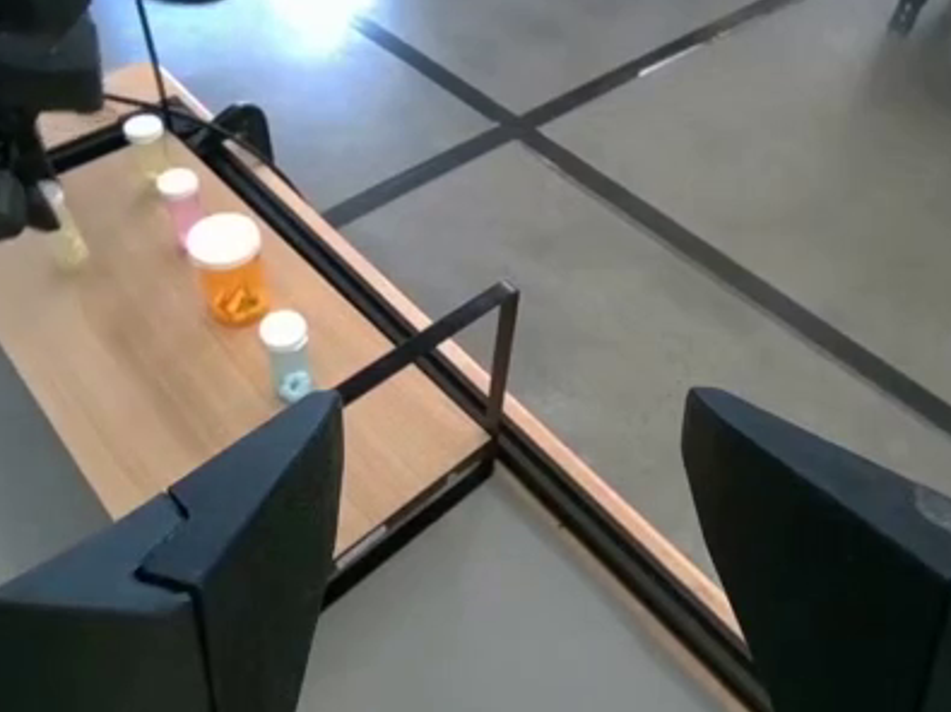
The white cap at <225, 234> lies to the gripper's left.
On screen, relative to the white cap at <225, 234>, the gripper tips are lower.
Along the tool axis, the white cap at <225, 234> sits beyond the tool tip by 380 millimeters.
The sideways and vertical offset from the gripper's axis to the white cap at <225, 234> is 158 millimeters left and 75 millimeters down.
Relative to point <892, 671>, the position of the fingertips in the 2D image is higher.
